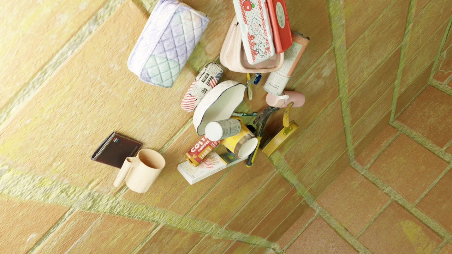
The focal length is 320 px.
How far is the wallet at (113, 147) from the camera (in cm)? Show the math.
Opposite edges: (90, 158), (142, 144)
Physical size across the line of sight ≈ 14.6 cm
Size in the image = √((142 - 90)² + (158 - 144)²) = 54 px
Depth = focal length × physical size / size in the image = 320 × 14.6 / 54 = 86.5 cm
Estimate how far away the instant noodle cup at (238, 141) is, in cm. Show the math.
Opposite edges: (230, 118), (258, 142)
Physical size across the line of sight ≈ 13.0 cm
Size in the image = √((258 - 230)² + (142 - 118)²) = 37 px
Depth = focal length × physical size / size in the image = 320 × 13.0 / 37 = 112.4 cm
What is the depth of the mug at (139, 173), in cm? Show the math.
Opposite edges: (152, 149), (131, 190)
Physical size across the line of sight ≈ 13.1 cm
Size in the image = √((152 - 131)² + (190 - 149)²) = 46 px
Depth = focal length × physical size / size in the image = 320 × 13.1 / 46 = 91.1 cm
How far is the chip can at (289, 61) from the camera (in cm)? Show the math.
Opposite edges: (301, 34), (270, 93)
Physical size across the line of sight ≈ 22.8 cm
Size in the image = √((301 - 270)² + (93 - 34)²) = 67 px
Depth = focal length × physical size / size in the image = 320 × 22.8 / 67 = 108.9 cm
